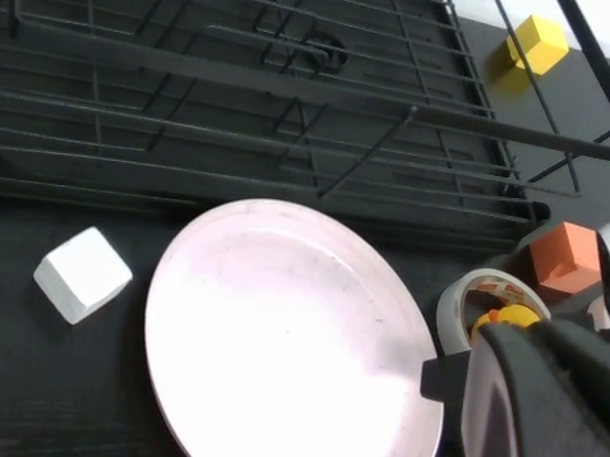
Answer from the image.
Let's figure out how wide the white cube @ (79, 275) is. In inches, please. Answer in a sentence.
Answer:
The width of the white cube @ (79, 275) is 1.7 in.
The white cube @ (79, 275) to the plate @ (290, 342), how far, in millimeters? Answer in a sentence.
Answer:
The Euclidean distance from the white cube @ (79, 275) to the plate @ (290, 342) measures 137 mm.
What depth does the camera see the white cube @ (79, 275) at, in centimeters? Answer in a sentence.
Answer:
The white cube @ (79, 275) lies at roughly 39.8 cm from the camera.
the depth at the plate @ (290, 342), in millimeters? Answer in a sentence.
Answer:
Measured from the camera, the plate @ (290, 342) is 459 mm away.
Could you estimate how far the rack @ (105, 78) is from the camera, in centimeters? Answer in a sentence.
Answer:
The distance between the lens and the rack @ (105, 78) is 51.0 cm.
